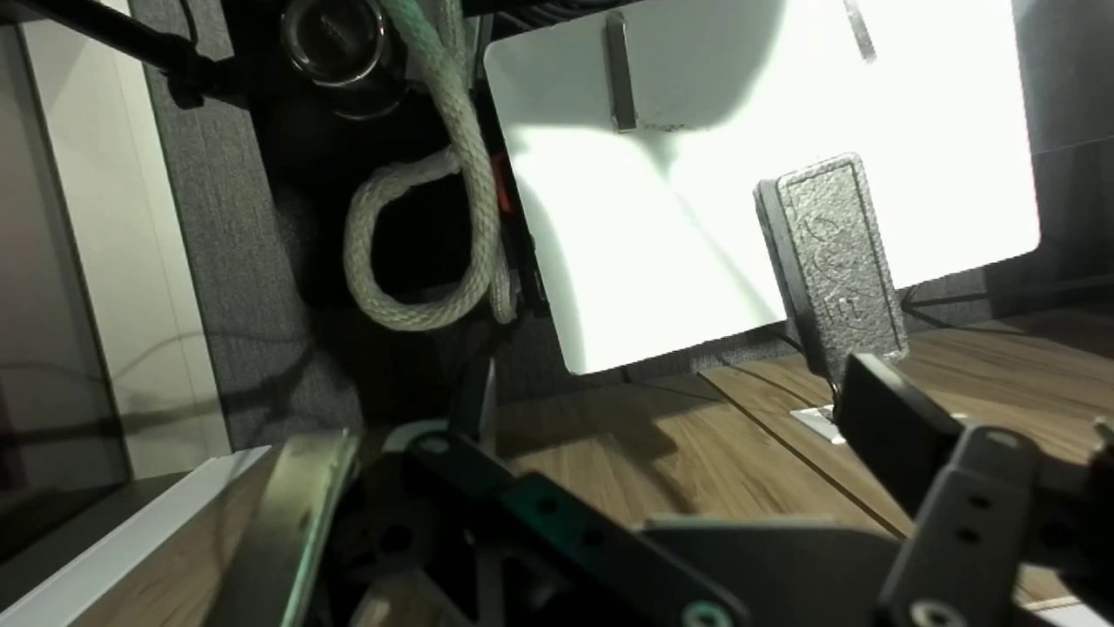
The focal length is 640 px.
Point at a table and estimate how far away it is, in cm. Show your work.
Location: (591, 261)
Edge pixels: (524, 212), (1019, 79)
Size in the image = sqrt((1019 - 524)^2 + (212 - 79)^2) = 513 px
True size ≈ 29.8 cm
Depth = focal length * true size / size in the image = 640 * 29.8 / 513 = 37.2 cm
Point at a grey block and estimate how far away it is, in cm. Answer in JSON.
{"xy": [842, 252], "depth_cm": 36.2}
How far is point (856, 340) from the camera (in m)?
0.368
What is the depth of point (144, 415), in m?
1.322
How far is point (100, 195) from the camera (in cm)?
126.7
